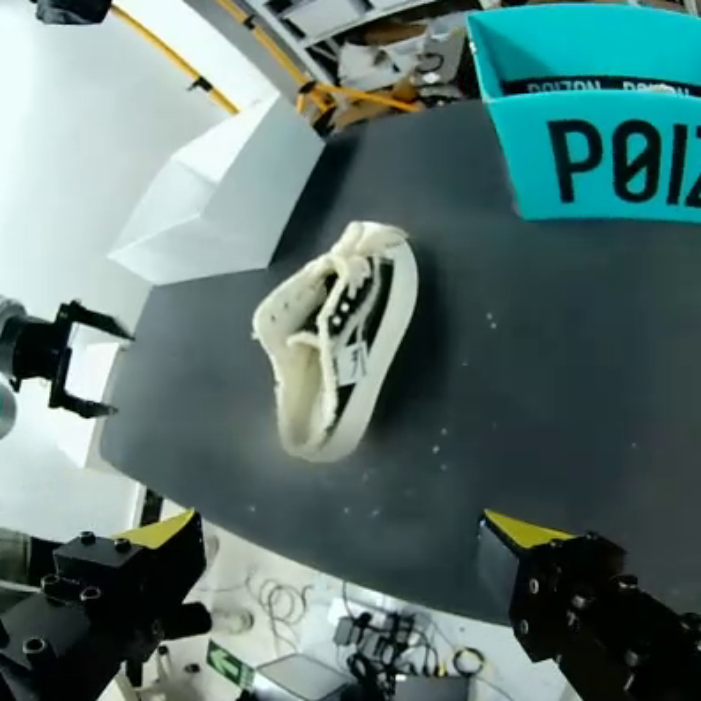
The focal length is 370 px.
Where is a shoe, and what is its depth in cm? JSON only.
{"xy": [336, 334], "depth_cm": 30.9}
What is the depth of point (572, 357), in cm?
27.5
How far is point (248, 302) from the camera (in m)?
0.529
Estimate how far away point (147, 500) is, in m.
1.601
